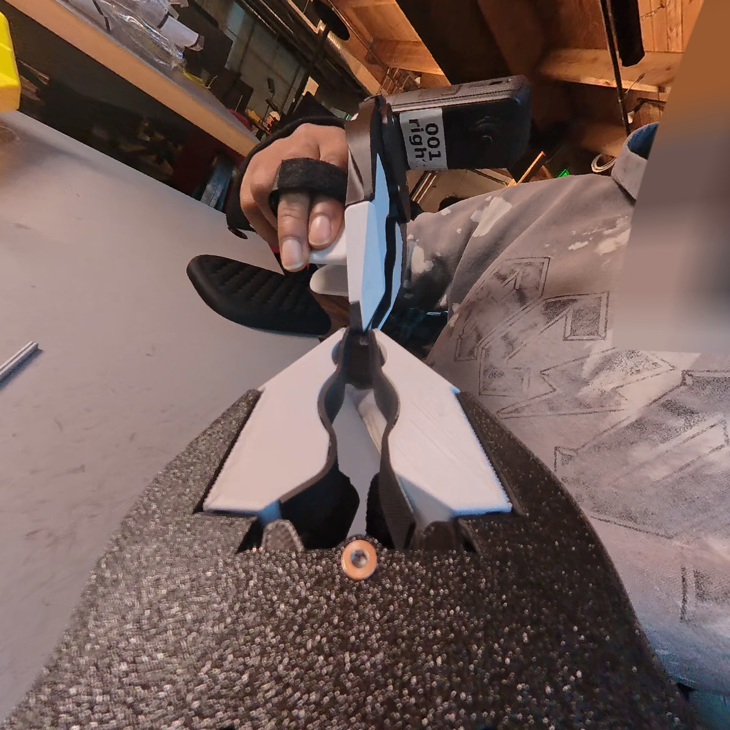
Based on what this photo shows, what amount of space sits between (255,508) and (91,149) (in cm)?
64.6

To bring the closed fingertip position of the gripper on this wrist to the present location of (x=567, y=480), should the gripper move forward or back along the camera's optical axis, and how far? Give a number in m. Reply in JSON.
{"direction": "forward", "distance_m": 0.055}

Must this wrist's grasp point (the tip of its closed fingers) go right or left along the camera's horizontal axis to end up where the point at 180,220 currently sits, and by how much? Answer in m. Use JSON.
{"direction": "left", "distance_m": 0.268}

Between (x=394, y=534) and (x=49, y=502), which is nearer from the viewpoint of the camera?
(x=394, y=534)

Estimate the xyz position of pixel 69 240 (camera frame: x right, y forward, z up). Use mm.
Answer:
(-265, 274, 111)

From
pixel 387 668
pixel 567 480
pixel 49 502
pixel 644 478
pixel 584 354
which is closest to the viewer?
pixel 387 668

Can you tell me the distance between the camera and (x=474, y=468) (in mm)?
72

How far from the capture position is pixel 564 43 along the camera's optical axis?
3.506 meters

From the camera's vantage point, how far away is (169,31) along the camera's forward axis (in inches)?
18.62

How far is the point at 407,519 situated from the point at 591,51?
17.471 feet

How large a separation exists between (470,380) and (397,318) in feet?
0.739

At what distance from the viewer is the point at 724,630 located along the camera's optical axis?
148 millimetres

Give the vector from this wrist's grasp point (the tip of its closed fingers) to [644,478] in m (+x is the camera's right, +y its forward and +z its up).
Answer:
(0.165, 0.029, -0.081)

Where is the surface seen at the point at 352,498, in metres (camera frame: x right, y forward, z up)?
(-0.010, 0.237, -0.104)

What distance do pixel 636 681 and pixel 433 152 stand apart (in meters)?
0.260

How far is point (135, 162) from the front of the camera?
1.941 metres

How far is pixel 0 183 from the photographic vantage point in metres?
0.278

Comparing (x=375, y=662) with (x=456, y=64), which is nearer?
(x=375, y=662)

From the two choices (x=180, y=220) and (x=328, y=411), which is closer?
(x=328, y=411)

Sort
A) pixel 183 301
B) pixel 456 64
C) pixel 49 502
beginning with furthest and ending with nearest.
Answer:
1. pixel 456 64
2. pixel 183 301
3. pixel 49 502

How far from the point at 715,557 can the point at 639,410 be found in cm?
7.9

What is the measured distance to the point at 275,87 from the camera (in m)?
4.884

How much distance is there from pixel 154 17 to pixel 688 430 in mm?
793

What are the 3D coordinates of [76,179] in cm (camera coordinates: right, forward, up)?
(-34.1, 36.2, 21.9)

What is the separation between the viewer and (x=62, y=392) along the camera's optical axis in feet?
0.572

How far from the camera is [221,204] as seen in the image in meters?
0.618

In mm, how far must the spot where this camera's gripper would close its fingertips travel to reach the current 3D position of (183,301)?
242
